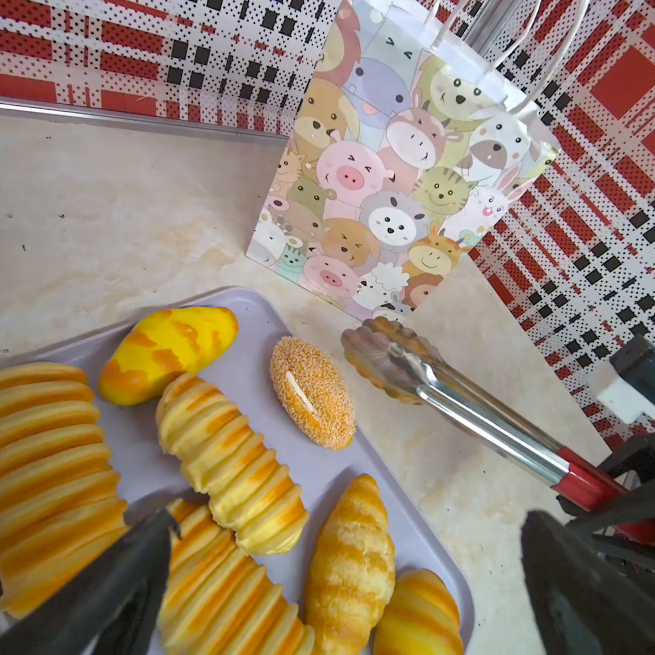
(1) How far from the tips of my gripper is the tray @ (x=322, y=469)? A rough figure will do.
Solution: 10 inches.
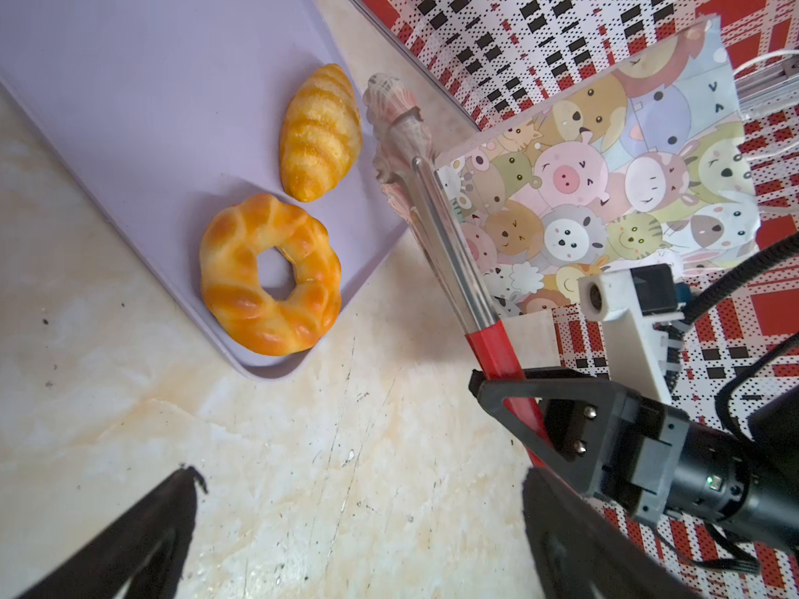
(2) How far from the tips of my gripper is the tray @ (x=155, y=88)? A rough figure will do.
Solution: 10 inches.
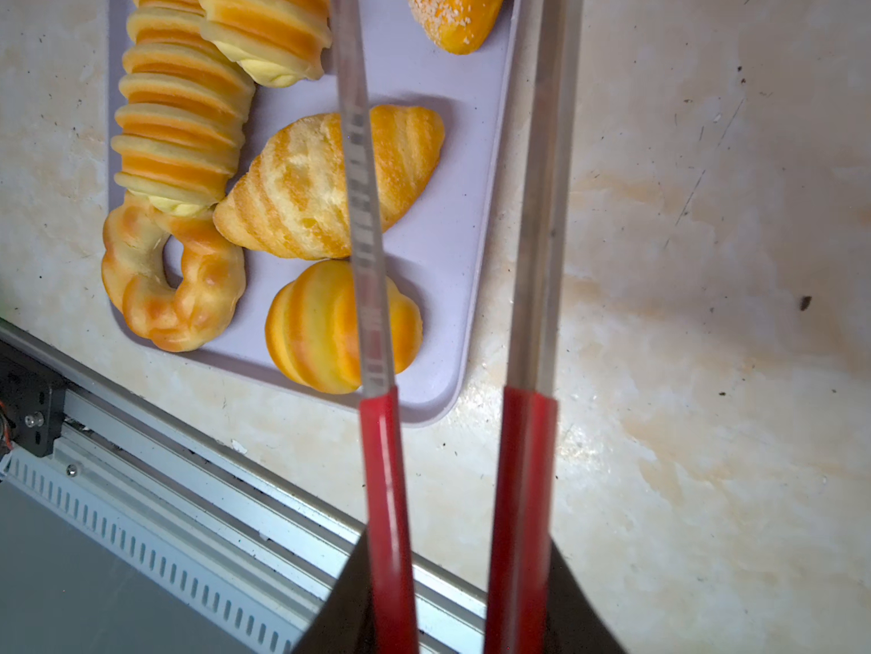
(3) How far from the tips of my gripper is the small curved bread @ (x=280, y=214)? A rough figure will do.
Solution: 6 inches.
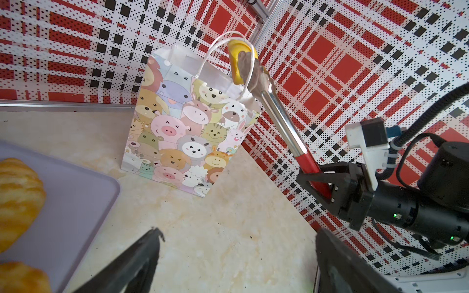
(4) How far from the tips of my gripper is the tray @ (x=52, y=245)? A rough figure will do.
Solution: 13 inches.
